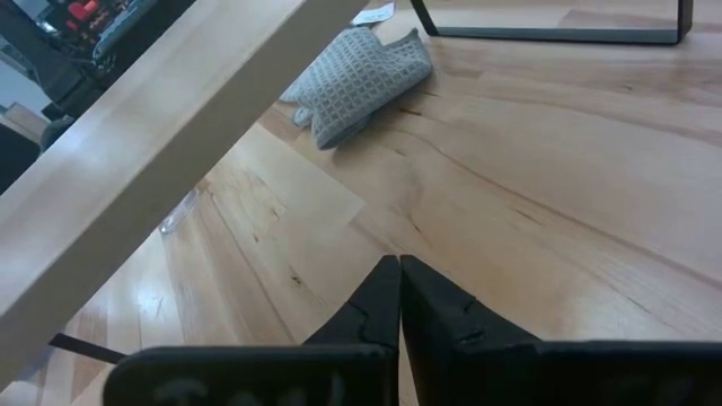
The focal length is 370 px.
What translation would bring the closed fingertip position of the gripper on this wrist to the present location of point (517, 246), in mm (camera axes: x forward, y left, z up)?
(72, -66, -2)

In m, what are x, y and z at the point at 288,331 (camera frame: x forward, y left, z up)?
(0.233, 0.047, -0.081)

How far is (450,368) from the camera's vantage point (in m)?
0.06

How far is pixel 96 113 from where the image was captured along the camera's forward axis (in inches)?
7.91

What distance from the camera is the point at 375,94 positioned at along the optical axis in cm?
29.7

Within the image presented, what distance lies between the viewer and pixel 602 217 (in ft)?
0.54

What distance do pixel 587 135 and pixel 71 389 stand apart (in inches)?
18.58

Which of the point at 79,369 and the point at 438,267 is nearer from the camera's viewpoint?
the point at 438,267

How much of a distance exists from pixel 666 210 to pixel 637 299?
42mm

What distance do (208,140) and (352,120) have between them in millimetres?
216

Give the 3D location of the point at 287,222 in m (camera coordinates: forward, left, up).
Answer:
(0.302, 0.062, -0.015)

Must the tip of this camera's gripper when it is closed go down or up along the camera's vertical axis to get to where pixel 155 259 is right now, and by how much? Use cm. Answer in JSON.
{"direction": "down", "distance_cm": 4.2}

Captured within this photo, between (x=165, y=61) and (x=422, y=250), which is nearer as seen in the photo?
(x=165, y=61)

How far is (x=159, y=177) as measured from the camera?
0.09 metres

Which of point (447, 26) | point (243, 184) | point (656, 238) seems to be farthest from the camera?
point (243, 184)

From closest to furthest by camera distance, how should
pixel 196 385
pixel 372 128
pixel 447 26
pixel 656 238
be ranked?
1. pixel 196 385
2. pixel 656 238
3. pixel 372 128
4. pixel 447 26

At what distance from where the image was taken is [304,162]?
1.124ft

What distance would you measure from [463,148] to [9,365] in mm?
229

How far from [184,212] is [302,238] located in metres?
0.23

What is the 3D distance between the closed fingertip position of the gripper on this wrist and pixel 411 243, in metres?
0.11

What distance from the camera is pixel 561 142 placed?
0.20 meters

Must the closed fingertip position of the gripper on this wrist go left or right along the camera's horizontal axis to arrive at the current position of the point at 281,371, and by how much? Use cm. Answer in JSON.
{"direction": "left", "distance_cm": 1.8}

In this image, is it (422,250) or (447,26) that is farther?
(447,26)

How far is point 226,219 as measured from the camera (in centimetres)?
36.6

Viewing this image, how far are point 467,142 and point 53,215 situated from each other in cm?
21.5

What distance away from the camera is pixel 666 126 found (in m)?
0.17

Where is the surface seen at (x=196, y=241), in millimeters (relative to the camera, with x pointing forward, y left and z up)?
(371, 169, -37)
